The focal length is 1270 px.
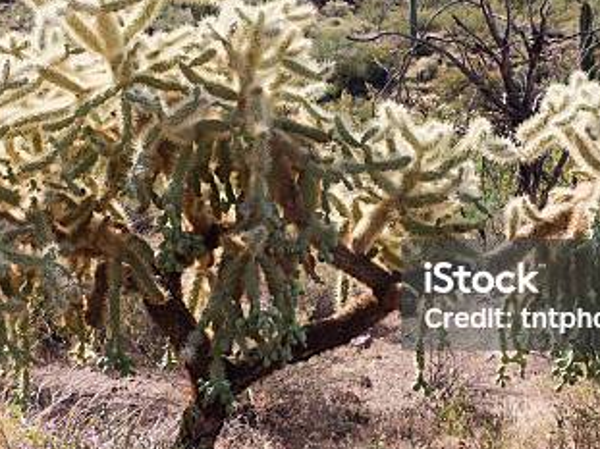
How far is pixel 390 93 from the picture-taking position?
37.2ft

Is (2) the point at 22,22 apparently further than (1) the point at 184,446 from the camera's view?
Yes

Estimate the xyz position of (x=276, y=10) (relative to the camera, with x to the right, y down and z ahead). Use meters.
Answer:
(-0.10, -0.89, 5.21)

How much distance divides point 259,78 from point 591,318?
1941mm

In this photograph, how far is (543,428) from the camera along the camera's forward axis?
728cm

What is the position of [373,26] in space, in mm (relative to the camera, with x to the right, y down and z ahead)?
(1900, -5149, 32642)

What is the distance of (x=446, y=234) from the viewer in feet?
18.6

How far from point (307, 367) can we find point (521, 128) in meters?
3.35

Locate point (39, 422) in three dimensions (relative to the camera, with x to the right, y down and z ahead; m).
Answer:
(-1.41, 1.07, 6.91)

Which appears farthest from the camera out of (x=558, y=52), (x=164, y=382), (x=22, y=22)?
(x=22, y=22)

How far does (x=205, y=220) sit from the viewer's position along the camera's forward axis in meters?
5.48

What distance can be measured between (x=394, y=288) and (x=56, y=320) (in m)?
1.59

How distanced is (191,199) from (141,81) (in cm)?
57

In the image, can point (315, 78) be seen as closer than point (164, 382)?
Yes

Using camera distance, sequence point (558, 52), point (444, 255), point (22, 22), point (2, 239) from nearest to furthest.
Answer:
point (2, 239)
point (444, 255)
point (558, 52)
point (22, 22)

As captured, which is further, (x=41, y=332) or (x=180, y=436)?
(x=41, y=332)

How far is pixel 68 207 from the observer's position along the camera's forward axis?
5347 millimetres

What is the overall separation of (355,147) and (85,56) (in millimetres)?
1180

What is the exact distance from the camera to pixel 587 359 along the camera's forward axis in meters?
5.69

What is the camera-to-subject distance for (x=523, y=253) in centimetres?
585

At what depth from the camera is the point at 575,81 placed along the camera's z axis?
19.6 feet

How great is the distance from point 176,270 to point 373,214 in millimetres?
949

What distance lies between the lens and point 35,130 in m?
5.30
